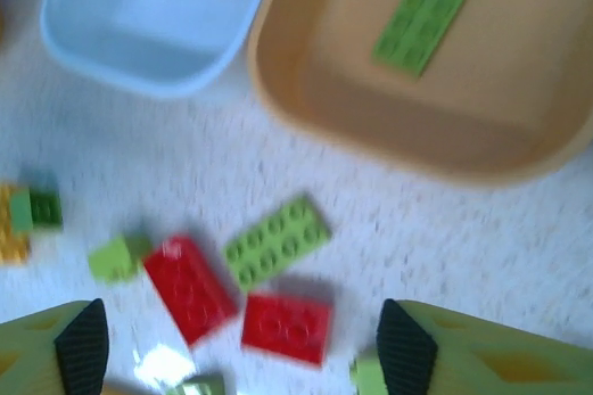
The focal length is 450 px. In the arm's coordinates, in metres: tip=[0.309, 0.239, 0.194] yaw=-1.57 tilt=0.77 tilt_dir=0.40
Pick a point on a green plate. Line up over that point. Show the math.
Green plate: pixel (277, 241)
Spot straight below the gripper: (353, 284)
Gap right in the image ≈ -0.043 m
Gap up in the image ≈ 0.026 m
Image right, in the arm's axes = (cos(yaw), sin(yaw)) = (cos(-1.57), sin(-1.57)) = (0.001, -1.000)
Image up, in the arm's axes = (-sin(yaw), cos(yaw)) = (1.000, 0.001)
Move = gap right × image right + gap up × image up = -0.043 × (0.001, -1.000) + 0.026 × (1.000, 0.001) = (0.026, 0.043) m
Goal = tip + move = (0.309, 0.239) + (0.026, 0.043) = (0.335, 0.282) m
Length of the move = √(0.026² + 0.043²) = 0.050 m
Lined up before the move (within 0.02 m)? 0.050 ≥ 0.02, so no
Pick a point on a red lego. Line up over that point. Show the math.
Red lego: pixel (286, 327)
Spot straight below the gripper: (353, 284)
Gap right in the image ≈ -0.036 m
Gap up in the image ≈ -0.022 m
Image right, in the arm's axes = (cos(yaw), sin(yaw)) = (cos(-1.57), sin(-1.57)) = (0.001, -1.000)
Image up, in the arm's axes = (-sin(yaw), cos(yaw)) = (1.000, 0.001)
Move = gap right × image right + gap up × image up = -0.036 × (0.001, -1.000) + (-0.022) × (1.000, 0.001) = (-0.022, 0.036) m
Goal = tip + move = (0.309, 0.239) + (-0.022, 0.036) = (0.287, 0.275) m
Length of the move = √((-0.022)² + 0.036²) = 0.042 m
Lined up before the move (within 0.02 m)? 0.042 ≥ 0.02, so no
